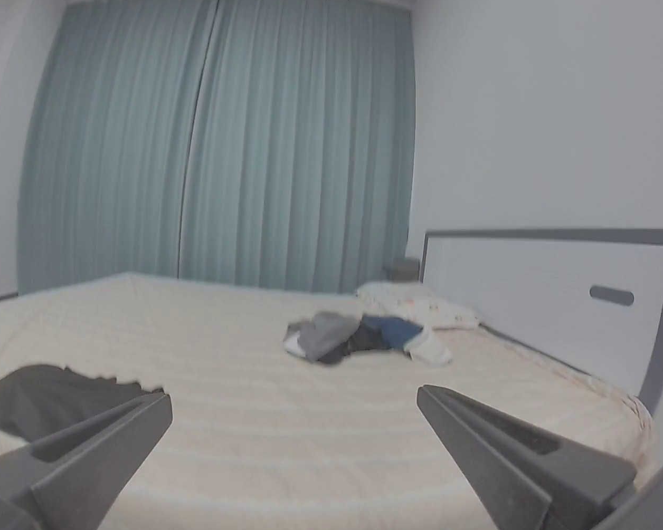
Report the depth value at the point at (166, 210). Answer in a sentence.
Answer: The point at (166, 210) sits 1.70 m from the camera.
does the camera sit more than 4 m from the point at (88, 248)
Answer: No.
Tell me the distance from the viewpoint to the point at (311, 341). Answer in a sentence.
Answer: The point at (311, 341) lies at roughly 0.70 m from the camera.
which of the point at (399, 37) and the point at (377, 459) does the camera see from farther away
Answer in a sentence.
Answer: Of the point at (399, 37) and the point at (377, 459), the one farther from the camera is the point at (399, 37).
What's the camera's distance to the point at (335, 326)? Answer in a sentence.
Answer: Relative to the camera, the point at (335, 326) sits at a depth of 0.74 m.
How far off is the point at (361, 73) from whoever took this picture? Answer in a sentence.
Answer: The image puts the point at (361, 73) at a depth of 1.87 m.
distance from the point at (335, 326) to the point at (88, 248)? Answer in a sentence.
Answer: The point at (88, 248) lies at a distance from the point at (335, 326) of about 2.03 m.
